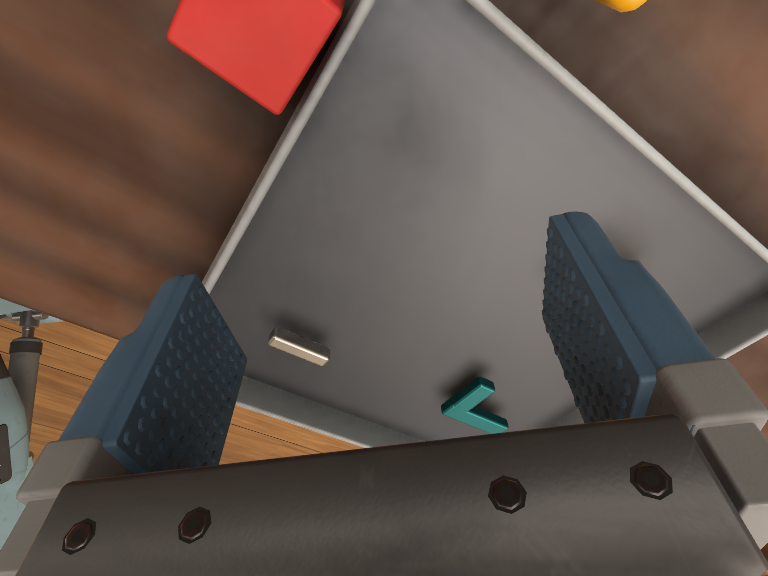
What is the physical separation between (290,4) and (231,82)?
3.1cm

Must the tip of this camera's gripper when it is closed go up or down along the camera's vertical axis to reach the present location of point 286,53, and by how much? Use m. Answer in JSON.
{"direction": "up", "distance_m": 0.076}

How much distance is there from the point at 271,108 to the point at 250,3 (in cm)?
3.0

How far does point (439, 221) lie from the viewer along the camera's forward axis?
211mm

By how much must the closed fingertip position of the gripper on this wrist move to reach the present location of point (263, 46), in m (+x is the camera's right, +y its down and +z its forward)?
(-0.036, -0.078, 0.008)

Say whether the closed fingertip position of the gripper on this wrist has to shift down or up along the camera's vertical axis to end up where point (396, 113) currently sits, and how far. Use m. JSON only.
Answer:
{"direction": "up", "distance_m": 0.072}

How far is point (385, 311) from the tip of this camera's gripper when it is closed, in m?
0.117

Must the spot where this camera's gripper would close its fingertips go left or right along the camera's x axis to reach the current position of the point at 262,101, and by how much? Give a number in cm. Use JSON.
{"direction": "left", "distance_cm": 3.9}

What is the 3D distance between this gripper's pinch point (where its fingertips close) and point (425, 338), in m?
0.137

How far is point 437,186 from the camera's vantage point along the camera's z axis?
199 mm

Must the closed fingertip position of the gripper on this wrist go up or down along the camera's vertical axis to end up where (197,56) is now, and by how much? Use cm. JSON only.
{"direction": "up", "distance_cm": 7.5}

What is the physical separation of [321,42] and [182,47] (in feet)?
0.142

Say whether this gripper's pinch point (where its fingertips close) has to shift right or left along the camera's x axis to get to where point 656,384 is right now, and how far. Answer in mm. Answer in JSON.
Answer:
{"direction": "right", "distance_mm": 47}

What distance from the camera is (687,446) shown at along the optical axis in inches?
2.30

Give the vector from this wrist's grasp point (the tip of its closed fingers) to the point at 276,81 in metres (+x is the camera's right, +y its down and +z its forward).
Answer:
(-0.033, -0.070, 0.015)

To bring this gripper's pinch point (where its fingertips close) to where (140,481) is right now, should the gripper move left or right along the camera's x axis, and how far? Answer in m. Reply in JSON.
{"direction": "left", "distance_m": 0.036}

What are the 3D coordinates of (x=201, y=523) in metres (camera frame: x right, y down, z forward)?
(-0.025, 0.033, 0.062)

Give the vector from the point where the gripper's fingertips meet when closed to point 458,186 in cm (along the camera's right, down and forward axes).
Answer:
(3.5, -4.8, 6.8)

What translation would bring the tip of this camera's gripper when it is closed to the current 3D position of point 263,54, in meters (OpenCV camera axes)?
(-0.036, -0.076, 0.010)

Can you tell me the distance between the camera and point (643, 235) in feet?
0.716
